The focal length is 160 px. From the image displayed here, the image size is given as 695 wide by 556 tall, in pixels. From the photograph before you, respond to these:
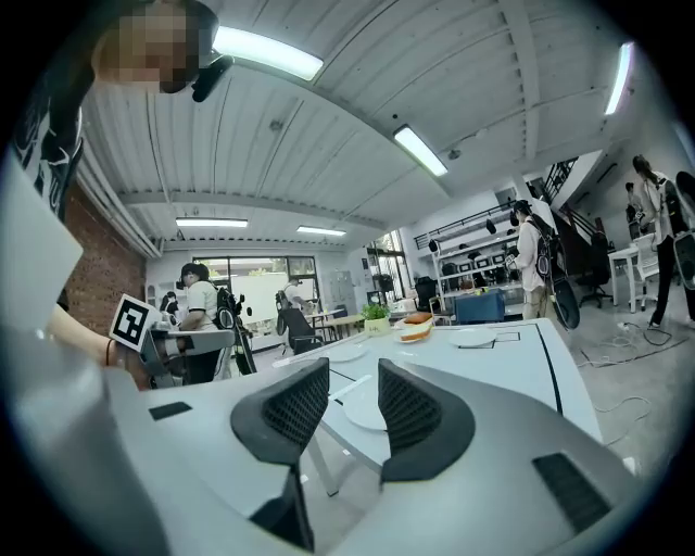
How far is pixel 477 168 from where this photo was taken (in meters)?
2.29

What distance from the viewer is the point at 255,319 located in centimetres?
378.1

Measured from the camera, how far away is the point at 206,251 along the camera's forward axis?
3235 mm

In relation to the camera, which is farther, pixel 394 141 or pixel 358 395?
pixel 394 141

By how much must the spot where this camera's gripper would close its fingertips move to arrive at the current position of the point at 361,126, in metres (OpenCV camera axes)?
(0.119, -1.621, 1.220)

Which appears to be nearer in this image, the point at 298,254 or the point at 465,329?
the point at 465,329

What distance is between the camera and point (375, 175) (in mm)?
2415

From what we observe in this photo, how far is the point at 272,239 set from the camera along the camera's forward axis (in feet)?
13.32

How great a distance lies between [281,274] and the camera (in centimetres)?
447.6

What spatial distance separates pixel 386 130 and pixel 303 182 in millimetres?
1424

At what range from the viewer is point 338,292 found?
4784 millimetres

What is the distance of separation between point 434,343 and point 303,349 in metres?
1.65

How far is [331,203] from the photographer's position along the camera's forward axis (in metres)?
3.06

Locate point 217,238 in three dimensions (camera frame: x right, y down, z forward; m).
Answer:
(-3.150, -0.944, 3.201)

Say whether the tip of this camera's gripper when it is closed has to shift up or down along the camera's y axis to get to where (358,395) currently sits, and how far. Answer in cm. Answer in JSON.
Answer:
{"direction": "down", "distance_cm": 18.9}

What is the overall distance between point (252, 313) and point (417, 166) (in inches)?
184.29

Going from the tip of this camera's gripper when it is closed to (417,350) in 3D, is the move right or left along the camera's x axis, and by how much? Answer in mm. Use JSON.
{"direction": "right", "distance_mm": 216}

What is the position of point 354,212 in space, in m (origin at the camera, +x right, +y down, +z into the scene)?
(0.098, -1.498, 3.564)

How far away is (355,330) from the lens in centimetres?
445.2

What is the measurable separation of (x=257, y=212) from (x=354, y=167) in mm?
1938

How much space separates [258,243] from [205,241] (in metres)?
1.32

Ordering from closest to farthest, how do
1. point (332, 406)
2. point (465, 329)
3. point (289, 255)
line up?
1. point (332, 406)
2. point (465, 329)
3. point (289, 255)

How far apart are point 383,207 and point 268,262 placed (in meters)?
3.37

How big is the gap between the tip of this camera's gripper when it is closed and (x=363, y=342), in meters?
0.60

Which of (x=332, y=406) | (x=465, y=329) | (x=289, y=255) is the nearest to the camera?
(x=332, y=406)

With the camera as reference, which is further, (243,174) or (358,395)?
(243,174)

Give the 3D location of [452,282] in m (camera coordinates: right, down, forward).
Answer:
(2.376, 0.114, 3.444)
